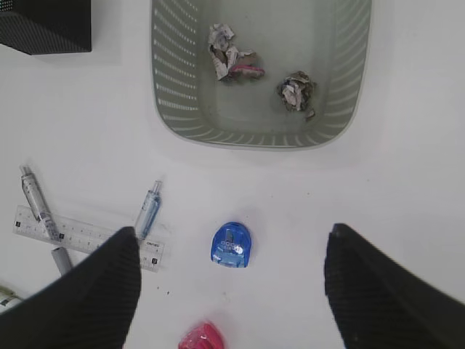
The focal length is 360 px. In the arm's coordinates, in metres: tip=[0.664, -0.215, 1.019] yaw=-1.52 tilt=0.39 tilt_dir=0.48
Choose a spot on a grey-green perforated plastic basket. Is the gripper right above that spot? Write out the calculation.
Grey-green perforated plastic basket: pixel (314, 36)
Going straight down, the gripper lands at: (265, 169)
Error right in the picture ≈ 0.044 m
Error up in the picture ≈ 0.125 m
Picture right, in the arm's axes = (cos(yaw), sin(yaw)) = (cos(-1.52), sin(-1.52)) = (0.051, -0.999)
Picture up, in the arm's axes = (-sin(yaw), cos(yaw)) = (0.999, 0.051)
Move = error right * picture right + error up * picture up = 0.044 * (0.051, -0.999) + 0.125 * (0.999, 0.051) = (0.127, -0.038) m
New position = tip + move = (0.664, -0.215) + (0.127, -0.038) = (0.791, -0.253) m
Distance to move = sqrt(0.127^2 + (-0.038)^2) = 0.133 m
Lined up (within 0.02 m)? 0.133 >= 0.02, so no
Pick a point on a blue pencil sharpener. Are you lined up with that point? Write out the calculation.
Blue pencil sharpener: pixel (231, 245)
Going straight down, the gripper lands at: (265, 169)
Error right in the picture ≈ -0.030 m
Error up in the picture ≈ -0.069 m
Picture right, in the arm's axes = (cos(yaw), sin(yaw)) = (cos(-1.52), sin(-1.52)) = (0.051, -0.999)
Picture up, in the arm's axes = (-sin(yaw), cos(yaw)) = (0.999, 0.051)
Move = error right * picture right + error up * picture up = -0.030 * (0.051, -0.999) + (-0.069) * (0.999, 0.051) = (-0.070, 0.026) m
New position = tip + move = (0.664, -0.215) + (-0.070, 0.026) = (0.594, -0.189) m
Distance to move = sqrt((-0.070)^2 + 0.026^2) = 0.075 m
Lined up (within 0.02 m)? 0.075 >= 0.02, so no
